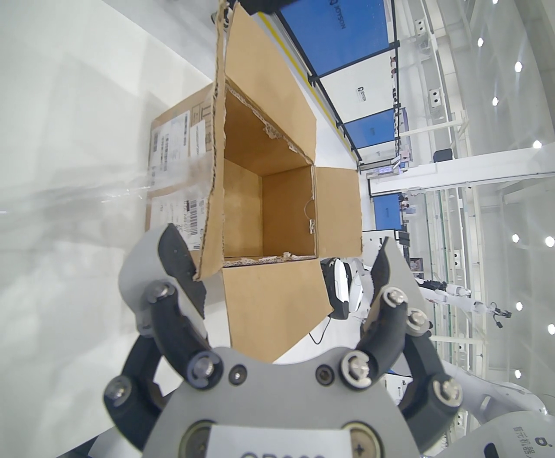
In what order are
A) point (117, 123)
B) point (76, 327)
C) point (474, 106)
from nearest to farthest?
point (76, 327)
point (117, 123)
point (474, 106)

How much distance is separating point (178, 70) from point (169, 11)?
1.082m

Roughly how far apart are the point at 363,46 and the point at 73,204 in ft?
10.077

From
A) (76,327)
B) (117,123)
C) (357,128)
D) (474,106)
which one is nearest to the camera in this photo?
(76,327)

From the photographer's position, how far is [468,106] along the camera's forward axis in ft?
15.750

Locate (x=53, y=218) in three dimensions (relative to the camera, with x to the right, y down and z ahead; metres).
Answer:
(-0.263, -0.012, 0.221)

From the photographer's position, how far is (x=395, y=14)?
1.848 metres

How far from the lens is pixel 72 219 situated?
0.773 ft

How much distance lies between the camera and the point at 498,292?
16.654 feet

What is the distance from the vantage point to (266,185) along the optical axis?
577mm

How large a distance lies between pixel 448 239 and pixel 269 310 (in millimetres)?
7355

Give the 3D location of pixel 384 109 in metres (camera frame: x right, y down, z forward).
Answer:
(1.671, -1.975, 3.369)

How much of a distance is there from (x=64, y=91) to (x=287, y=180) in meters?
0.426

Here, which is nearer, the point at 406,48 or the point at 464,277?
the point at 406,48

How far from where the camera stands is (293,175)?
536mm

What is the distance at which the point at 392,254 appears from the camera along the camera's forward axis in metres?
0.104

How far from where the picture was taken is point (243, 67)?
273 mm

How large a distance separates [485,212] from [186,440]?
764.5cm

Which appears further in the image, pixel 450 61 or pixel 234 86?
pixel 450 61

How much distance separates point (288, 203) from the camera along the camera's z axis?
21.77 inches

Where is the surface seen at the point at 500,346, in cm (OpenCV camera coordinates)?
(590.7, 322.7, 506.8)

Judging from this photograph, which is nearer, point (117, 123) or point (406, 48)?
point (117, 123)

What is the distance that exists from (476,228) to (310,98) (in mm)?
5890
